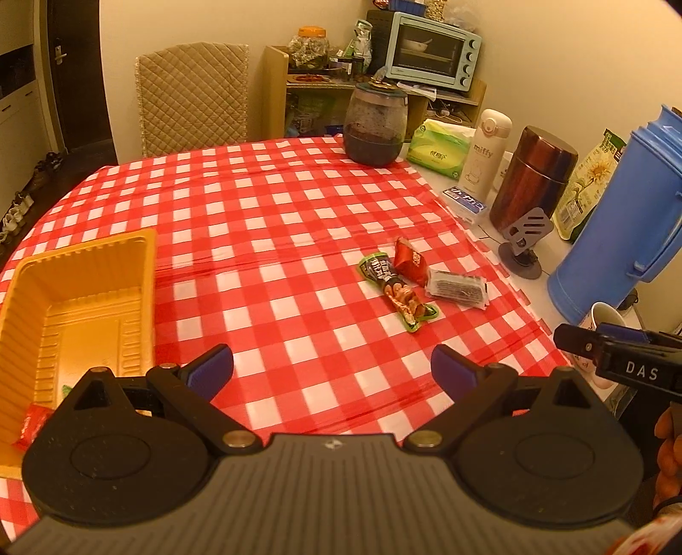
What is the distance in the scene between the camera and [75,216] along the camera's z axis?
42.5 cm

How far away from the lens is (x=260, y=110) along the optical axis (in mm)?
1283

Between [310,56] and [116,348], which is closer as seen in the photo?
[116,348]

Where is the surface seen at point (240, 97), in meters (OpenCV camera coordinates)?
(-0.349, -0.659, 1.055)

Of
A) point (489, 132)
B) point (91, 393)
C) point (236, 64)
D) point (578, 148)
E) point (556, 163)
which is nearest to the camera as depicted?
point (91, 393)

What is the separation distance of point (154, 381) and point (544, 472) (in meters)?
0.103

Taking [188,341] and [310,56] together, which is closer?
[188,341]

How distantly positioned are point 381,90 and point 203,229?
1.347ft

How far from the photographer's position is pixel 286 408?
0.273 metres

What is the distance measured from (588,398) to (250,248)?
400 mm

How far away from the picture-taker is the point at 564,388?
7.4 cm

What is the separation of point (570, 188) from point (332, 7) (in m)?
1.212

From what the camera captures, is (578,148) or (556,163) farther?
(578,148)

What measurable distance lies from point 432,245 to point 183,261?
357mm

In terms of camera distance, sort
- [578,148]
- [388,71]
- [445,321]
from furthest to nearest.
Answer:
[388,71]
[578,148]
[445,321]

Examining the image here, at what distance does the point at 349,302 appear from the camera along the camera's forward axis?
14.66 inches

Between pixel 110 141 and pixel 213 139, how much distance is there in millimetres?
2166

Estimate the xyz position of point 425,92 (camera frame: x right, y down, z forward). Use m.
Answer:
(0.382, -0.722, 1.116)

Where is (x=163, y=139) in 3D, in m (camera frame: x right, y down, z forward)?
(-0.649, -0.499, 1.029)

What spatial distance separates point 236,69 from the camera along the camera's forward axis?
3.216 ft

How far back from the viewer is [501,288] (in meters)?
0.416

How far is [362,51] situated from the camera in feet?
3.625

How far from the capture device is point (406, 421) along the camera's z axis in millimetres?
274
